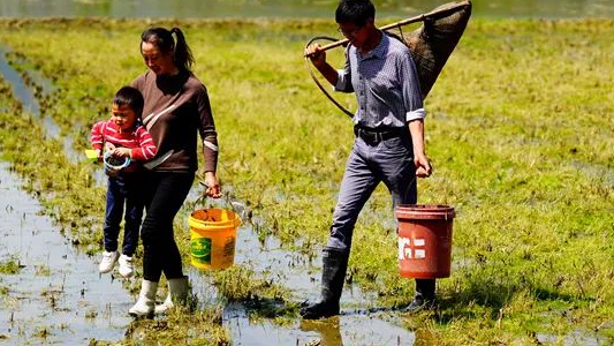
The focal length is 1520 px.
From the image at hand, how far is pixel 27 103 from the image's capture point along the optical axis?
17.6 m

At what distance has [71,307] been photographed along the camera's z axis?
29.0 ft

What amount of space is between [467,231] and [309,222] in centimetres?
118

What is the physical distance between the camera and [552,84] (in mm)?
18482

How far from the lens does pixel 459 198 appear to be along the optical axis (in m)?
11.8

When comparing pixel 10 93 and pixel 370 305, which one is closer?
pixel 370 305

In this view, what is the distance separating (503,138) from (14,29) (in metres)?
14.4

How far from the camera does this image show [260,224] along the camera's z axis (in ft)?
36.1

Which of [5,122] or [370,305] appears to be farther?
[5,122]

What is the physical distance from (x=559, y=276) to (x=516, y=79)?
10.1 meters

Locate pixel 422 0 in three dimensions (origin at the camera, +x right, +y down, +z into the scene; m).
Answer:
(2.62, -3.92, 34.38)

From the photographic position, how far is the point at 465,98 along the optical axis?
1756 centimetres

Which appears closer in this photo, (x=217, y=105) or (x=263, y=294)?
(x=263, y=294)

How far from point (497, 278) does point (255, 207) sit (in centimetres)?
278

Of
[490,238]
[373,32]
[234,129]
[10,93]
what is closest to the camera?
[373,32]

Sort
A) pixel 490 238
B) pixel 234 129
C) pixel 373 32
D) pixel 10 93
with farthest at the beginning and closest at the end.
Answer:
pixel 10 93 → pixel 234 129 → pixel 490 238 → pixel 373 32

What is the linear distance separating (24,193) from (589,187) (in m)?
4.51

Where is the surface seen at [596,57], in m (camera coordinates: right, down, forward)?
(4.18, -1.67, 21.80)

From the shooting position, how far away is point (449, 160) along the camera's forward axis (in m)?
13.4

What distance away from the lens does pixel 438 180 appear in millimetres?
12443

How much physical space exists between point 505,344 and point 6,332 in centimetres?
270

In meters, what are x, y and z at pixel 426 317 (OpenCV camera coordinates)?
(0.67, 0.80, 8.44)

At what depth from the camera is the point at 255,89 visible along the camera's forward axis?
18362 millimetres
